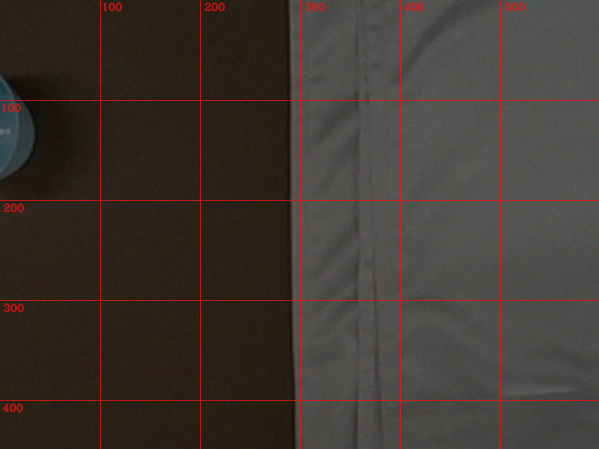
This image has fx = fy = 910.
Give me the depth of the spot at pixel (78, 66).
22.4 inches.
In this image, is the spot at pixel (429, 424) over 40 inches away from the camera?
No.
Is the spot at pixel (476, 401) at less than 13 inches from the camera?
No.
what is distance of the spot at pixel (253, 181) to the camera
22.7 inches.
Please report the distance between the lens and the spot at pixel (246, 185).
22.7 inches.
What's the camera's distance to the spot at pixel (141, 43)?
22.5 inches.
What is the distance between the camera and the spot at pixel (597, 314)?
23.4 inches.
